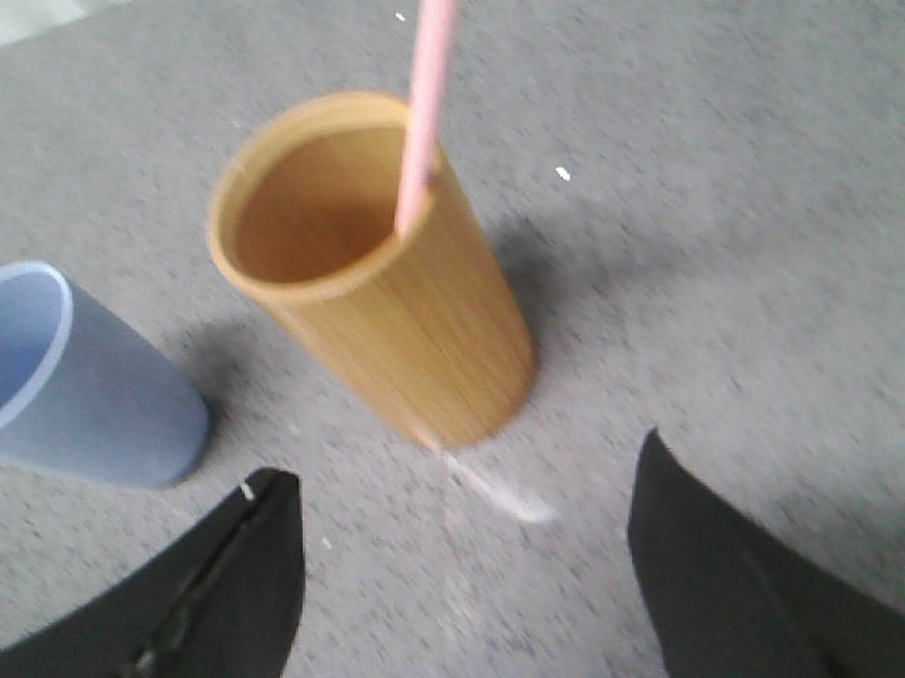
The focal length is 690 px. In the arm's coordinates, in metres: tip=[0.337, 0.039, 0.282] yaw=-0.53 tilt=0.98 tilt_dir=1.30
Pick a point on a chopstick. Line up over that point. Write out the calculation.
Chopstick: pixel (426, 105)
Going straight down, the gripper lands at: (638, 654)
Offset right in the picture ≈ -0.009 m
Offset up in the picture ≈ 0.111 m
Picture right, in the arm's axes = (cos(yaw), sin(yaw)) = (cos(-0.53), sin(-0.53)) = (0.863, -0.506)
Picture up, in the arm's axes = (-sin(yaw), cos(yaw)) = (0.506, 0.863)
Move = offset right × picture right + offset up × picture up = -0.009 × (0.863, -0.506) + 0.111 × (0.506, 0.863) = (0.048, 0.100) m
Target = tip + move = (0.337, 0.039) + (0.048, 0.100) = (0.385, 0.139) m
Distance to move = √(0.048² + 0.100²) = 0.111 m
Lined up before moving (within 0.02 m)? 0.111 ≥ 0.02, so no
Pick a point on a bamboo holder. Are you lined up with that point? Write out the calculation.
Bamboo holder: pixel (371, 264)
Going straight down, the gripper lands at: (638, 654)
Offset right in the picture ≈ -0.039 m
Offset up in the picture ≈ 0.087 m
Picture right, in the arm's axes = (cos(yaw), sin(yaw)) = (cos(-0.53), sin(-0.53)) = (0.863, -0.506)
Picture up, in the arm's axes = (-sin(yaw), cos(yaw)) = (0.506, 0.863)
Move = offset right × picture right + offset up × picture up = -0.039 × (0.863, -0.506) + 0.087 × (0.506, 0.863) = (0.010, 0.095) m
Target = tip + move = (0.337, 0.039) + (0.010, 0.095) = (0.347, 0.134) m
Distance to move = √(0.010² + 0.095²) = 0.096 m
Lined up (within 0.02 m)? 0.096 ≥ 0.02, so no
